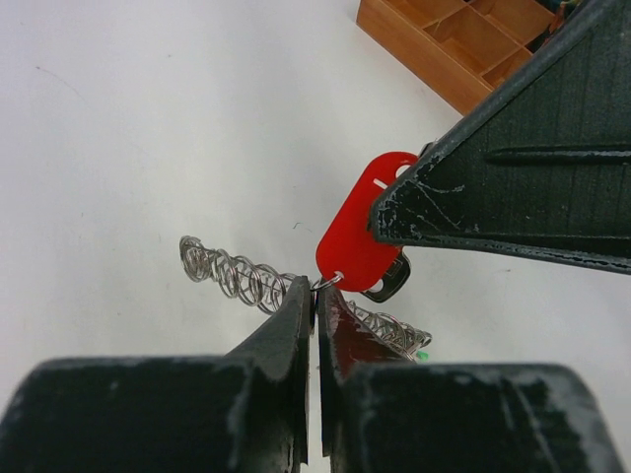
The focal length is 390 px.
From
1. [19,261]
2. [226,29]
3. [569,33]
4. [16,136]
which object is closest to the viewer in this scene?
[569,33]

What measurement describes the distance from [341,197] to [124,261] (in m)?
0.205

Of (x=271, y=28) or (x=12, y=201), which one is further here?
(x=271, y=28)

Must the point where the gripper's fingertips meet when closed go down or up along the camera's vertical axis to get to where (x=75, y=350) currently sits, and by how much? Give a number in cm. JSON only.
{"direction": "down", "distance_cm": 7.0}

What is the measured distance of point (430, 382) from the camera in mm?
32

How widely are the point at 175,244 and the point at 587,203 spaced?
0.319 m

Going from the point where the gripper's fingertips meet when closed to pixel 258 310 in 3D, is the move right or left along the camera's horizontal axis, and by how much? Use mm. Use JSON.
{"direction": "left", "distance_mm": 51}

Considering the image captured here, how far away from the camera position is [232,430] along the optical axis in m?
0.030

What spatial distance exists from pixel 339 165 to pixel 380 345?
32.8cm

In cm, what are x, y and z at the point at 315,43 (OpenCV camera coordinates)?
(-0.7, -23.4, 46.5)

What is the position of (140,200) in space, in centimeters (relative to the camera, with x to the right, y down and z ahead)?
(-16.7, -3.3, 35.4)

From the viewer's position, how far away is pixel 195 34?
447 mm

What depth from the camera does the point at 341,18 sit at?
0.490m

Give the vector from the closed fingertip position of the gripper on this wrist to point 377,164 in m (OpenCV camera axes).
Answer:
(0.018, -0.039, -0.042)

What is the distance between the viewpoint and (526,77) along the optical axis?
0.265 ft

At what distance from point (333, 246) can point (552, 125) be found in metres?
0.063

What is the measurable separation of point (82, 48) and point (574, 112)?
49.7 cm

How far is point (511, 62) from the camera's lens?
446 millimetres

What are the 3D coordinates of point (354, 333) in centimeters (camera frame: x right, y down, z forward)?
(0.8, 2.3, 9.1)

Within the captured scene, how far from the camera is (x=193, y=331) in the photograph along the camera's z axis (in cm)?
31.3

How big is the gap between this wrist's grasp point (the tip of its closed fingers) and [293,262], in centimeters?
20.0

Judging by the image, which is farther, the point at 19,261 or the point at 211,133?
the point at 211,133

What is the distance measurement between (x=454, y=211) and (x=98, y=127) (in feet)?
1.297

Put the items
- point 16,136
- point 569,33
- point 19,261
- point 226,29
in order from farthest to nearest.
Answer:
point 226,29, point 16,136, point 19,261, point 569,33

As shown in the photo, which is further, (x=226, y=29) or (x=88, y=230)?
(x=226, y=29)

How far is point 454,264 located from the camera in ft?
1.207

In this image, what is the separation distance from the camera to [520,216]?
91 mm
